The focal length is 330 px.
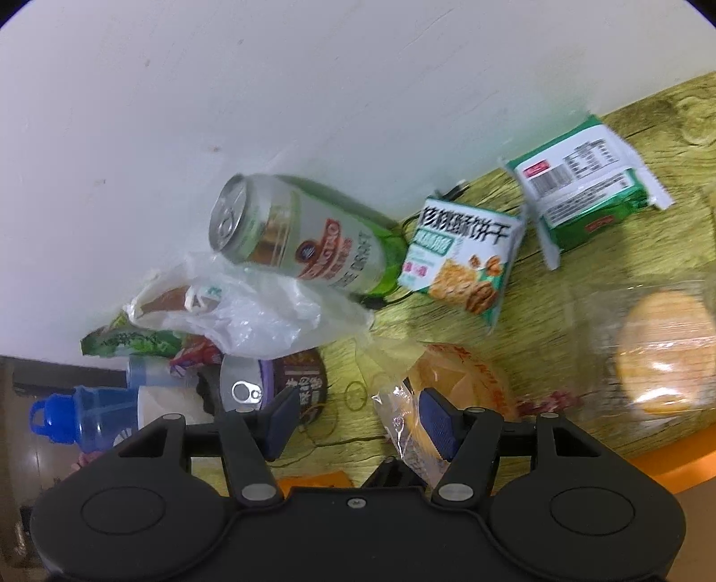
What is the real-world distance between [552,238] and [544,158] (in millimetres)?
59

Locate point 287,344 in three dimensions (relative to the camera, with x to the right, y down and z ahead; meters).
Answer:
(-0.056, 0.024, 0.262)

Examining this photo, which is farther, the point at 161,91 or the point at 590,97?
the point at 590,97

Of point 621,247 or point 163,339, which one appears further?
point 163,339

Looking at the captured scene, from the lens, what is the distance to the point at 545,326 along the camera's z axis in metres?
0.210

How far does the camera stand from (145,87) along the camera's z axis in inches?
4.79

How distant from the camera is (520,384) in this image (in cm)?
21.7

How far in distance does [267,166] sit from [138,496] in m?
0.212

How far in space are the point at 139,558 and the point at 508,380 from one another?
0.771 feet

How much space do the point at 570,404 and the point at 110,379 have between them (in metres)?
0.857

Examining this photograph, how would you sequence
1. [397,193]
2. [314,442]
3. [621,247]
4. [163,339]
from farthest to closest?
1. [163,339]
2. [314,442]
3. [397,193]
4. [621,247]

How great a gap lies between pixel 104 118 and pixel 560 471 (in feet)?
0.832

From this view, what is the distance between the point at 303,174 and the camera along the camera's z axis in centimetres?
22.5

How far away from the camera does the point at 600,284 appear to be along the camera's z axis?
0.184 m

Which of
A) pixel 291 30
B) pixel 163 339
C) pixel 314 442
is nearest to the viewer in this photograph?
pixel 291 30

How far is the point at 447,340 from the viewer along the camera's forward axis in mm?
263

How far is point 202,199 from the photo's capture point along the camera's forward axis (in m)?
0.223

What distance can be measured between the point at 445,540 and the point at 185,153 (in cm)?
23.1

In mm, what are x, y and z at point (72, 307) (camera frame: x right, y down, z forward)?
(-380, -9, 323)

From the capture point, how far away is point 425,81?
15.9cm

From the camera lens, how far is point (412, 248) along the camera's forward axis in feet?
0.835

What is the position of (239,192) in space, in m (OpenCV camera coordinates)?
(-0.073, -0.075, 0.188)
